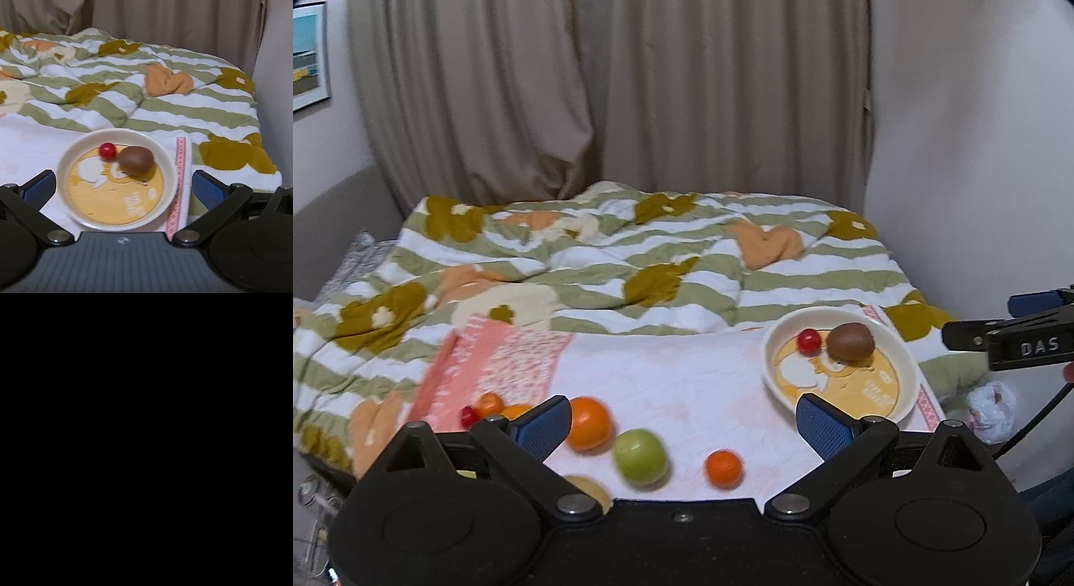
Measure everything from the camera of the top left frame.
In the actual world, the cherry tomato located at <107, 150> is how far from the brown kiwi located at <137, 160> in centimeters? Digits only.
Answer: 6.2
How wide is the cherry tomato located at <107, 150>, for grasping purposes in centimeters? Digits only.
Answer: 3.2
